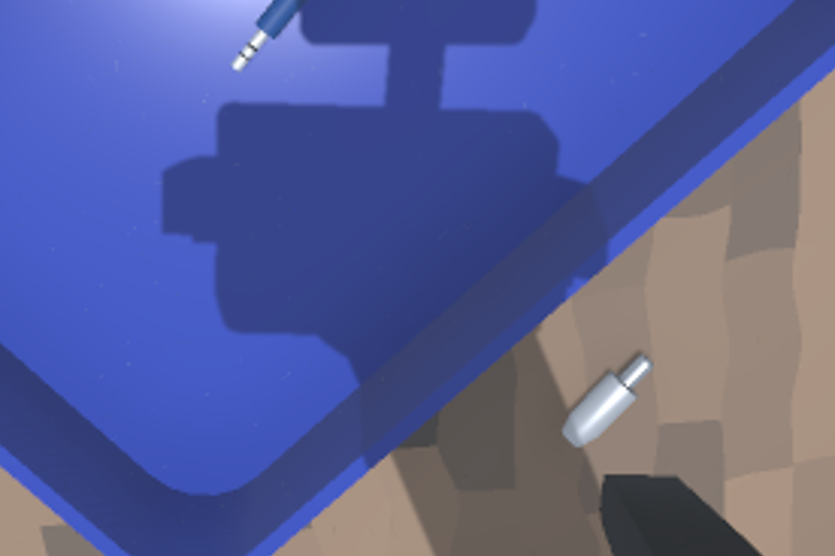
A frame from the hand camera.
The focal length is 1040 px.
distance camera the tray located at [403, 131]
roughly 313 mm

Measured only along the gripper's pointing direction, how far away from the fingertips is the plug located at [606, 403]?
roughly 205 mm

How far must the end effector move forward until its tips are level with the surface at [676, 89]?
roughly 215 mm

If the hand keeps moving straight where it points, how far until the fingertips are level with the surface at [325, 37]?
roughly 214 mm

How would the gripper need to translate, in its own coordinates, for its tips to touch the surface at [479, 488]?
right 55 mm, down 136 mm and forward 214 mm

How far must the arm move sideways so the gripper is aligned with the surface at [676, 89]?
right 109 mm

Tell me the horizontal and vertical moves to align the end effector with the surface at [325, 37].
right 4 mm and up 14 mm

